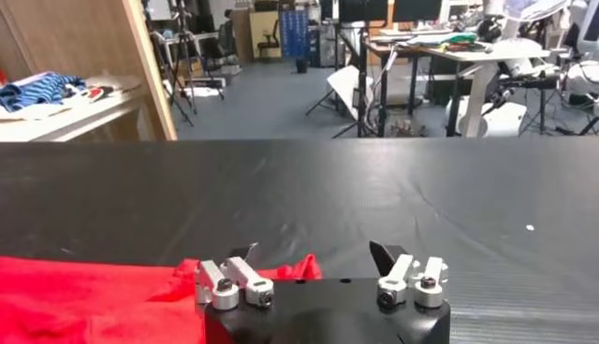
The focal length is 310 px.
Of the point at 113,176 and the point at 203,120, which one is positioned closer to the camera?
the point at 113,176

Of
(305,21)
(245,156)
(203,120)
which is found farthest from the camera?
(305,21)

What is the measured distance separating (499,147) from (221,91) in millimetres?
4403

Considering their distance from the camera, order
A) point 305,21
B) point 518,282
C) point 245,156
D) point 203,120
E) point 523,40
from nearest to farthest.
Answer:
point 518,282 < point 245,156 < point 523,40 < point 203,120 < point 305,21

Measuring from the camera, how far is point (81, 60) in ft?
4.241

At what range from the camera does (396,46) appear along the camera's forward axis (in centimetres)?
192.8

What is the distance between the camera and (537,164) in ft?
1.340

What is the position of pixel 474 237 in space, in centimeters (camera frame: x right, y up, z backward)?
(16.7, -5.9, -29.4)

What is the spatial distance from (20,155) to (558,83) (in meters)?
1.618

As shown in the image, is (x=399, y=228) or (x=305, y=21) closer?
(x=399, y=228)

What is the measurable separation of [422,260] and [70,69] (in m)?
1.592

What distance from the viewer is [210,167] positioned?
46.4cm

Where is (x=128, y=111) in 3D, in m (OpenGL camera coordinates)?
(-0.600, 0.227, -1.061)

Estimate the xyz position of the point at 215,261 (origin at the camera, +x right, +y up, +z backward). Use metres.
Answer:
(-0.081, -0.080, -0.290)

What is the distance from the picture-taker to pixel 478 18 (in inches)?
96.97

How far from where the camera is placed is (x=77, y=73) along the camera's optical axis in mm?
1309

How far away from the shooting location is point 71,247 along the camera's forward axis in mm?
319

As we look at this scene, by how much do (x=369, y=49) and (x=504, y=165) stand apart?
2.015 meters

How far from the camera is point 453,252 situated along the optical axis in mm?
279

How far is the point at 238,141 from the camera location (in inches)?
21.57

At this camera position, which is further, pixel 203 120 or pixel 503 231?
pixel 203 120

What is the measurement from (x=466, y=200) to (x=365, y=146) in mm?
186

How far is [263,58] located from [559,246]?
730.7 cm
